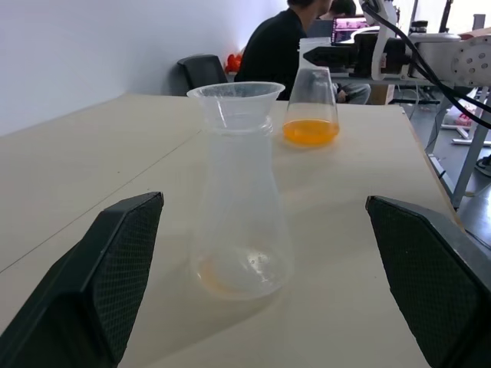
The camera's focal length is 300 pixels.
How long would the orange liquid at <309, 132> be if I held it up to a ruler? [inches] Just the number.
3.1
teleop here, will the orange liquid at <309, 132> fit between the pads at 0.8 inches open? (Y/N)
N
